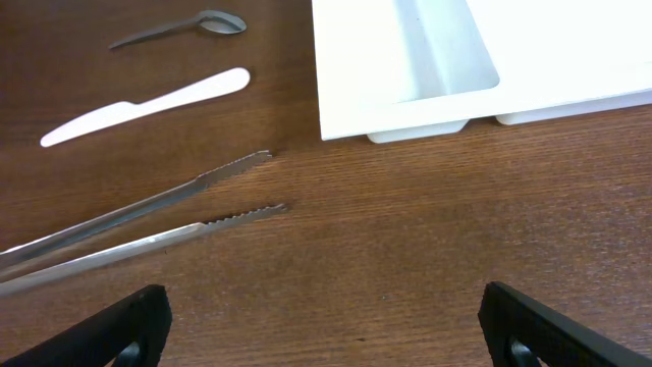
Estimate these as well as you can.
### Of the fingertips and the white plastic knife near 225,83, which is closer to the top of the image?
The white plastic knife near 225,83.

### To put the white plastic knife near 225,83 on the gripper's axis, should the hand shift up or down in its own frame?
Up.

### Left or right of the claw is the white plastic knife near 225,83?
Left.

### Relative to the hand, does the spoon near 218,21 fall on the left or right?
Left.

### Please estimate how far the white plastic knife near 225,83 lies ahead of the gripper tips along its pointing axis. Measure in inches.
Approximately 7.6 in.

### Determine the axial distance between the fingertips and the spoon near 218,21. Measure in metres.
Approximately 0.252 m.

